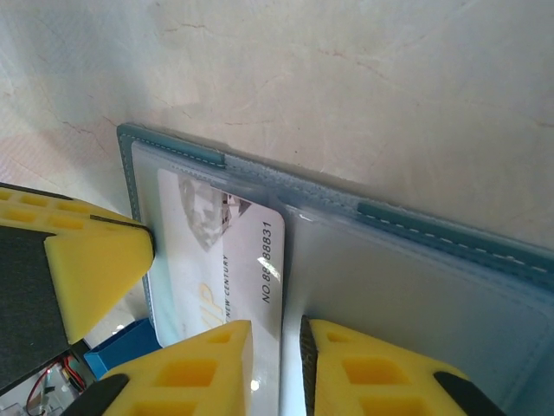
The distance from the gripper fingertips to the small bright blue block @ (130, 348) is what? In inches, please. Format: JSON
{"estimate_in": 4}

